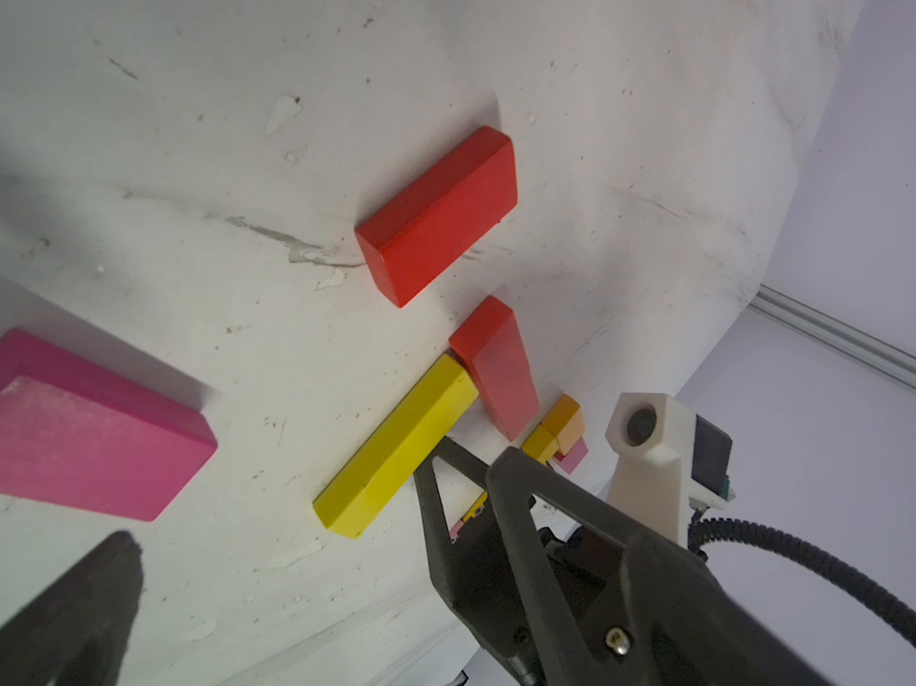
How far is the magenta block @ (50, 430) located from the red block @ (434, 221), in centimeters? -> Around 11.4 cm
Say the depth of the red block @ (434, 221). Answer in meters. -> Around 0.158 m
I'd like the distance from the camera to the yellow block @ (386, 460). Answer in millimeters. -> Around 214 mm
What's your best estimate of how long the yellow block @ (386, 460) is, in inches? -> Around 3.4 in
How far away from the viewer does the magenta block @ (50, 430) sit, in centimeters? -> Around 10.7 cm
